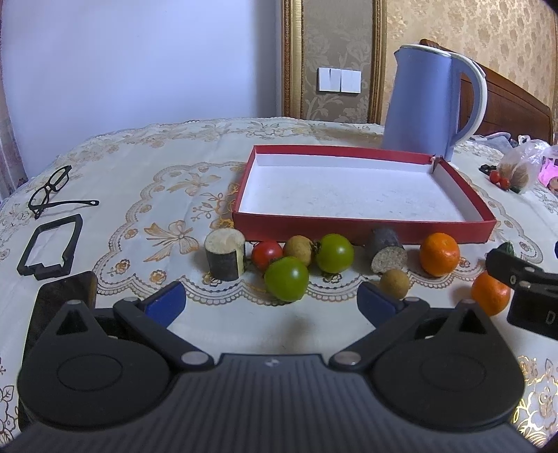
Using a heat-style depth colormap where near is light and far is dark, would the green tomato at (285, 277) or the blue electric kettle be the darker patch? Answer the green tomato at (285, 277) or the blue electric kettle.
the blue electric kettle
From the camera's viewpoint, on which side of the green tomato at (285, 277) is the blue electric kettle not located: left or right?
left
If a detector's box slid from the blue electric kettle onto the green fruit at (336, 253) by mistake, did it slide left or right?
left
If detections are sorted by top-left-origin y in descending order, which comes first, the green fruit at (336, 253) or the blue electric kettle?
the green fruit
